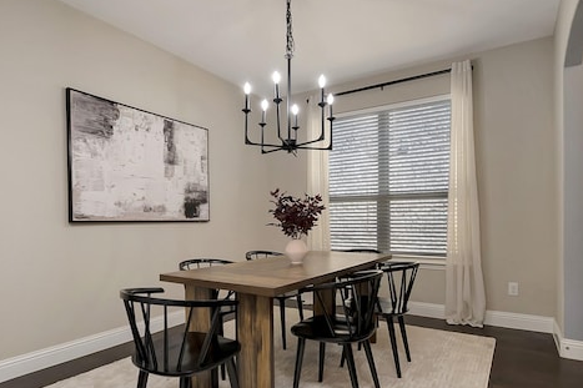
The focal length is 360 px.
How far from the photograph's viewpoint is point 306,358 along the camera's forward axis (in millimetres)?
2689

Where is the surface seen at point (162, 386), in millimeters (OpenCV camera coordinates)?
(-827, 1236, 2228)

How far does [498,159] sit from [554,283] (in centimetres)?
125

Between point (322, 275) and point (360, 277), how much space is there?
0.22m

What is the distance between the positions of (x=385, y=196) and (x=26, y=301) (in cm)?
355

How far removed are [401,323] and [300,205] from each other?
3.75ft

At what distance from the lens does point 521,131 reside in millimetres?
3633

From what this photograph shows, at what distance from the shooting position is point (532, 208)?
3.55 meters

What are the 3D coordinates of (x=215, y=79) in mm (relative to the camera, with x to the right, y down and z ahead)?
(-894, -1324, 4298)

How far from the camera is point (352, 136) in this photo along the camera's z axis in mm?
4536

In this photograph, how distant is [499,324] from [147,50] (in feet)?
14.1

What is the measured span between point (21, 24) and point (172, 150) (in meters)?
1.51

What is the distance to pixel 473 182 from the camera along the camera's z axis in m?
3.66

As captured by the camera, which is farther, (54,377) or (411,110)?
(411,110)

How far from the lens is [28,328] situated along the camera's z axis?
244cm

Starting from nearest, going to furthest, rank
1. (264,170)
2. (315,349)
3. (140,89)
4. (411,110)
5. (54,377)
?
(54,377) → (315,349) → (140,89) → (411,110) → (264,170)

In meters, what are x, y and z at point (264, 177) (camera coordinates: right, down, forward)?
(-0.39, -0.21, 5.02)

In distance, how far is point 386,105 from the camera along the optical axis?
429cm

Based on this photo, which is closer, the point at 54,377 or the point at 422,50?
the point at 54,377

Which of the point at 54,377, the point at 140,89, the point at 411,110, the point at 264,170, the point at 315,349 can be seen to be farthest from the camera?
the point at 264,170

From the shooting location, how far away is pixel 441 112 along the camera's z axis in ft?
13.3

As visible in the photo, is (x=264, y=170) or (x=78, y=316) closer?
(x=78, y=316)

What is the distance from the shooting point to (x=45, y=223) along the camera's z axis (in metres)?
2.60
